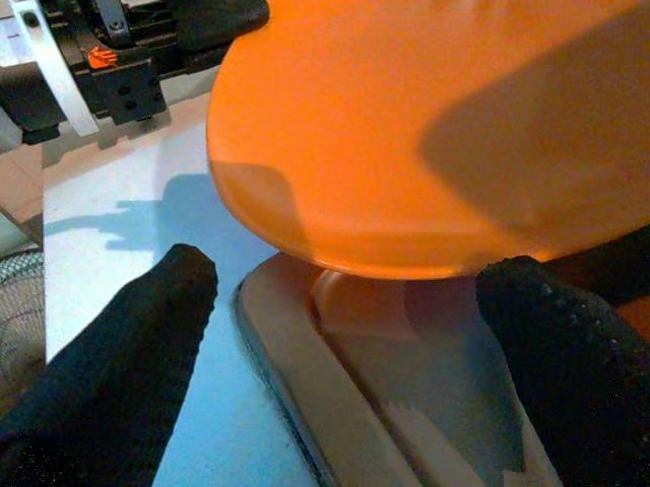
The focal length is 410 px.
In this picture, how far from the camera is the point at x=540, y=397, in mm? 77
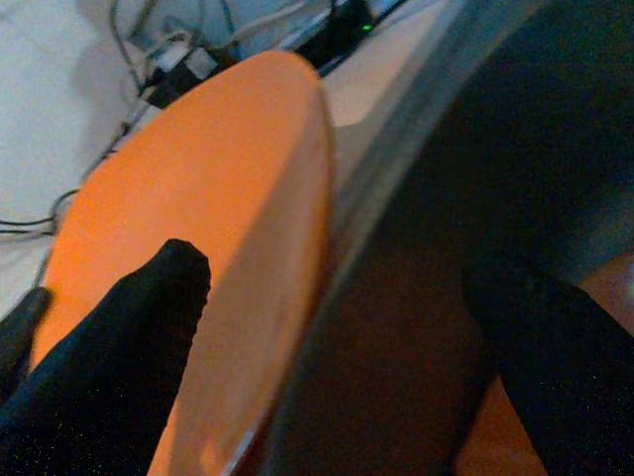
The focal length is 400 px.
In this picture, how far from the camera is the point at x=589, y=306, in mm? 69
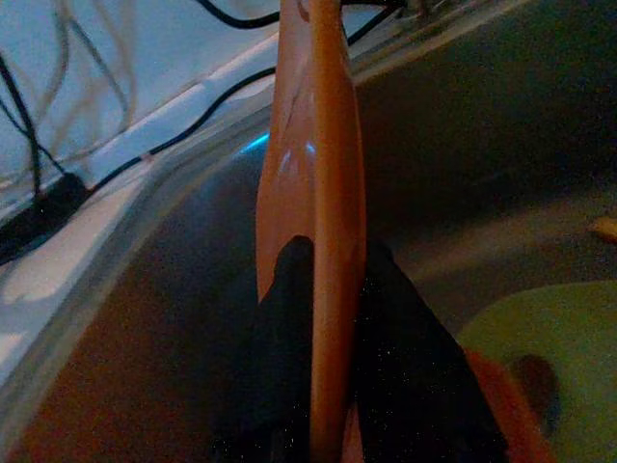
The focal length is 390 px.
In this picture, how far from the camera is the point at x=570, y=276, in mm? 265
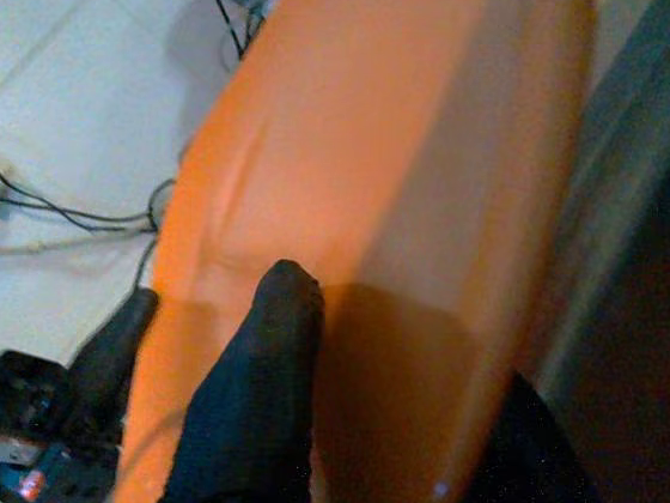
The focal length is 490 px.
In this picture, how far from the camera is the point at x=296, y=416, in mm? 61
